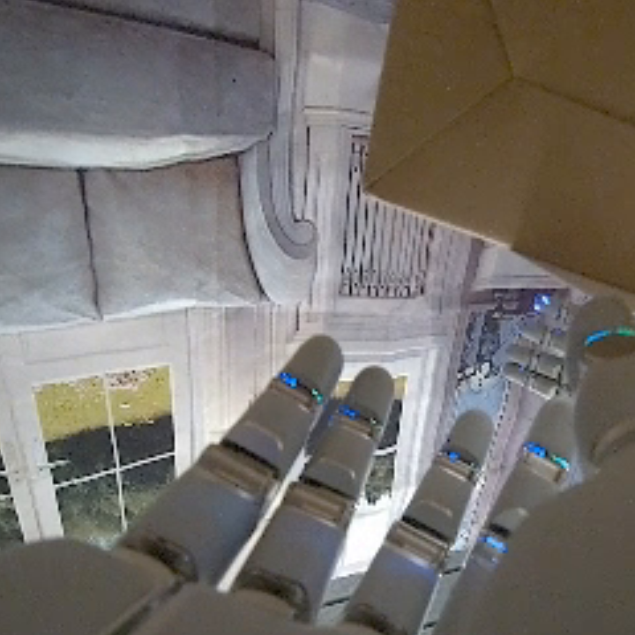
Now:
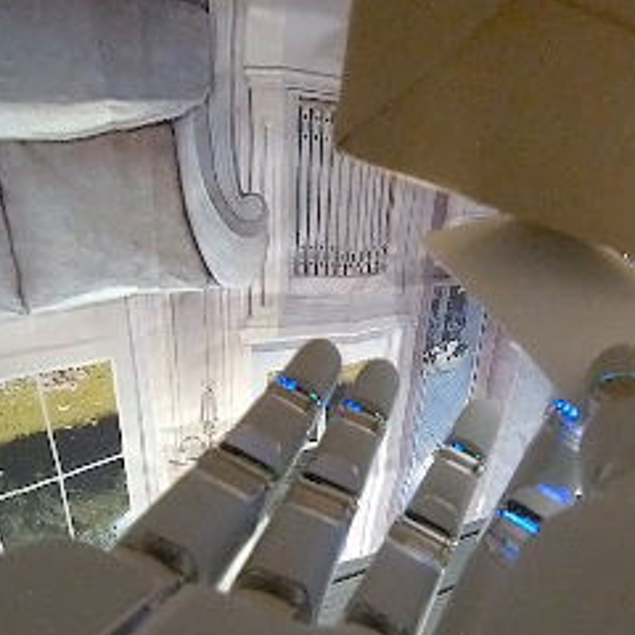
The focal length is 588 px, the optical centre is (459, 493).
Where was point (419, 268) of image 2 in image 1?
[456, 293]
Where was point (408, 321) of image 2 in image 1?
[443, 342]
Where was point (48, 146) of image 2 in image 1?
[130, 174]
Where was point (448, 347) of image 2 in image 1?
[481, 369]
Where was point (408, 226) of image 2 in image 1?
[448, 253]
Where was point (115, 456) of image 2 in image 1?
[167, 453]
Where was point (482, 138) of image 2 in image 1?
[473, 184]
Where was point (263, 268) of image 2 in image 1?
[311, 287]
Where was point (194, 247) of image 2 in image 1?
[250, 266]
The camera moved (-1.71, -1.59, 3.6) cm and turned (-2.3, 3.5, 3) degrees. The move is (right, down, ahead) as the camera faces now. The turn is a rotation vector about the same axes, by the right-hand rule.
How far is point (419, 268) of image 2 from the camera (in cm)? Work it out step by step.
Same point in image 1: (456, 293)
Lens distortion: small, but non-square pixels can throw off triangulation
Depth by eye ≈ 85.8 cm
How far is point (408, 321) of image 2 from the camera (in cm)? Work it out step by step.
Same point in image 1: (443, 342)
Lens distortion: small, but non-square pixels can throw off triangulation
Depth by eye ≈ 89.3 cm
